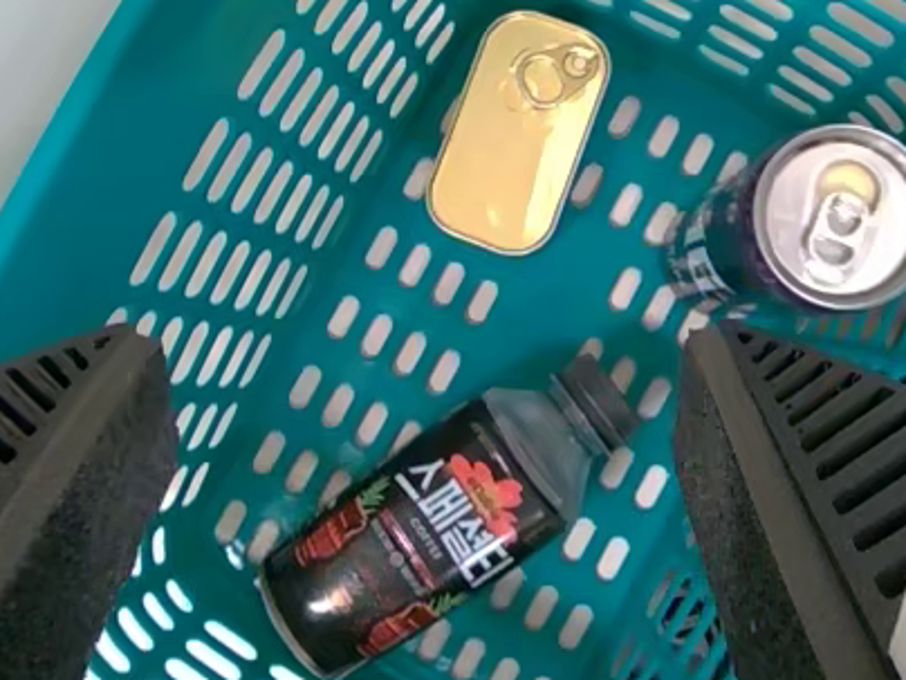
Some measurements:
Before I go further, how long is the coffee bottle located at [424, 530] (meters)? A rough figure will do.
0.16 m.
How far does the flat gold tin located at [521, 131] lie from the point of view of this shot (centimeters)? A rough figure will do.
37 cm.
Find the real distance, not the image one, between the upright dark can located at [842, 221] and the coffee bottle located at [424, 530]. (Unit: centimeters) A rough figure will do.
19 cm.
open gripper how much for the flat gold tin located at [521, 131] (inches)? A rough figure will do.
2 in.
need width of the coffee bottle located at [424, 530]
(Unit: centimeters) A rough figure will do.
6 cm.
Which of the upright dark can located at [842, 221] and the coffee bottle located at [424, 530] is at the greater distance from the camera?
The coffee bottle.
